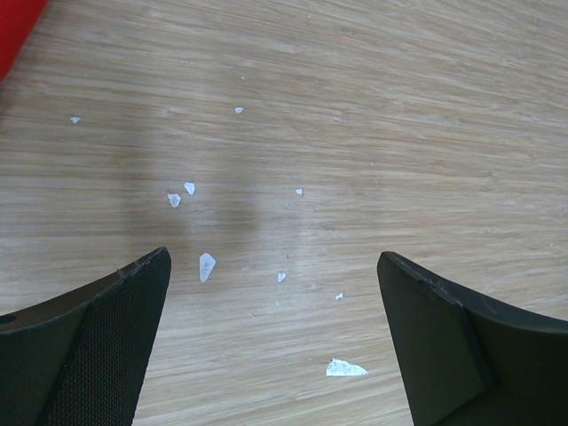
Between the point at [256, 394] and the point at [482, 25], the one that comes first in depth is the point at [256, 394].
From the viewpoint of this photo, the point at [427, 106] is 24.9 centimeters away.
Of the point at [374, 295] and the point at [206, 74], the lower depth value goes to the point at [206, 74].
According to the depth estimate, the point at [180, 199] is 18.8 centimeters from the camera.
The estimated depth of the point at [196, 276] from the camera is 19.5 centimeters.
